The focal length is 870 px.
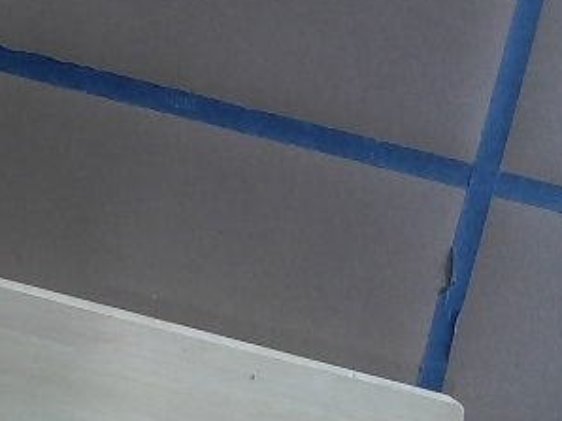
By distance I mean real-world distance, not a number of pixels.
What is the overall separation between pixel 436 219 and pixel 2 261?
0.563ft

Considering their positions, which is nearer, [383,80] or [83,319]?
[83,319]

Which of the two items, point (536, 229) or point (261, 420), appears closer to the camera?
point (261, 420)

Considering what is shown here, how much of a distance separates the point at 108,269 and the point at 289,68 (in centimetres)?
10.6

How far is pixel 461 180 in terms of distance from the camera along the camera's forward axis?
1.170 feet

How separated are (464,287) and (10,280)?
7.04 inches

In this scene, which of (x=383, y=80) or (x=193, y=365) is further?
(x=383, y=80)

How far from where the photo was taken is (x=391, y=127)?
0.35 metres

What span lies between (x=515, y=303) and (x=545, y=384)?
35mm

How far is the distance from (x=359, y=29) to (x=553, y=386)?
0.528 ft

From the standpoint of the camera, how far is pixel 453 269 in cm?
35.7

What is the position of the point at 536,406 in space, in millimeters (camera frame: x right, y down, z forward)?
(100, 78, 363)

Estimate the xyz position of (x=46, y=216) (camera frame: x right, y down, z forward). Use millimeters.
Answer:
(-92, 2, 333)

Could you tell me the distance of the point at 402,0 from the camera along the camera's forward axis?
13.86 inches

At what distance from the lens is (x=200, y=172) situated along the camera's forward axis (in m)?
0.34

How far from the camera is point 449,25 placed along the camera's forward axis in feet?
1.16

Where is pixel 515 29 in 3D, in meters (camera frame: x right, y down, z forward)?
(0.091, -0.071, 0.358)

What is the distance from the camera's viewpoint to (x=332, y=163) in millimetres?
349

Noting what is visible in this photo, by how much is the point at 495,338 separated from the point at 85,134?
18.1 cm

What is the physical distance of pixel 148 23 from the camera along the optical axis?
338 millimetres

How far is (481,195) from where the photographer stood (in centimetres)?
35.8
